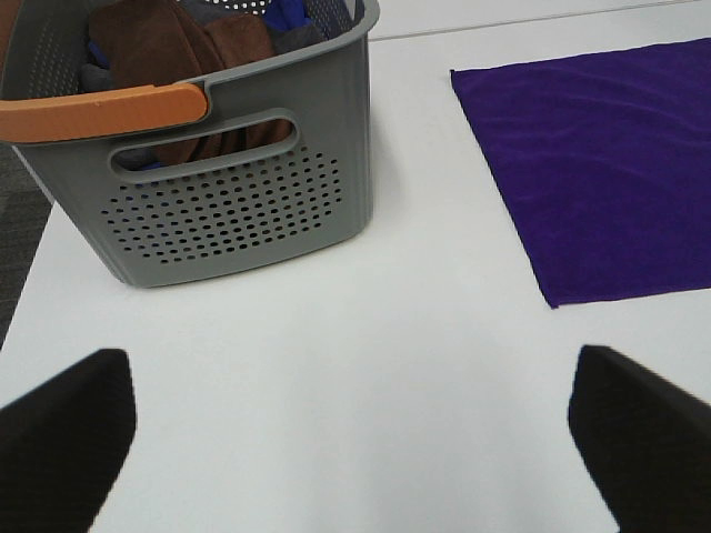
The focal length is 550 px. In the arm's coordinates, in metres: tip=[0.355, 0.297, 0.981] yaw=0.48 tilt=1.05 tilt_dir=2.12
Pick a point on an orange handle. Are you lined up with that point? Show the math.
Orange handle: pixel (137, 108)
Where the gripper would land if lowered vertically: below the picture
Offset right in the picture: about -0.129 m
Offset up in the picture: about 0.203 m
Picture right, in the arm's axes = (cos(yaw), sin(yaw)) = (cos(0.48), sin(0.48)) = (0.887, 0.462)
Picture up, in the arm's axes = (-sin(yaw), cos(yaw)) = (-0.462, 0.887)
Move = offset right * picture right + offset up * picture up = -0.129 * (0.887, 0.462) + 0.203 * (-0.462, 0.887) = (-0.208, 0.120) m
Target = tip + move = (0.355, 0.297) + (-0.208, 0.120) = (0.147, 0.417) m
Distance to move = sqrt((-0.208)^2 + 0.120^2) = 0.240 m
Lined up (within 0.02 m)? 0.240 >= 0.02, so no
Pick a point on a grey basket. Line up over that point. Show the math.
Grey basket: pixel (238, 211)
Where the gripper would land if lowered vertically: below the picture
Offset right in the picture: about -0.102 m
Offset up in the picture: about 0.224 m
Picture right, in the arm's axes = (cos(yaw), sin(yaw)) = (cos(0.48), sin(0.48)) = (0.887, 0.462)
Picture up, in the arm's axes = (-sin(yaw), cos(yaw)) = (-0.462, 0.887)
Move = offset right * picture right + offset up * picture up = -0.102 * (0.887, 0.462) + 0.224 * (-0.462, 0.887) = (-0.194, 0.152) m
Target = tip + move = (0.355, 0.297) + (-0.194, 0.152) = (0.161, 0.449) m
Distance to move = sqrt((-0.194)^2 + 0.152^2) = 0.246 m
Lined up already (within 0.02 m)? 0.246 >= 0.02, so no
